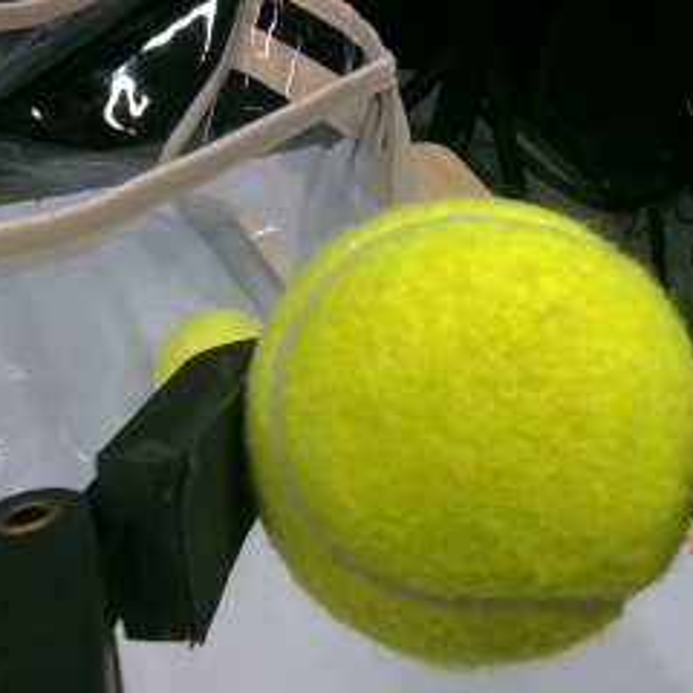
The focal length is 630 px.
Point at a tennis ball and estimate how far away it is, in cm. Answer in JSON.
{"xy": [472, 434], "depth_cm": 7.0}
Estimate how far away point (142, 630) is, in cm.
7.1
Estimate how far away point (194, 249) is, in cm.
42.1
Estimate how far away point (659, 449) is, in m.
0.074
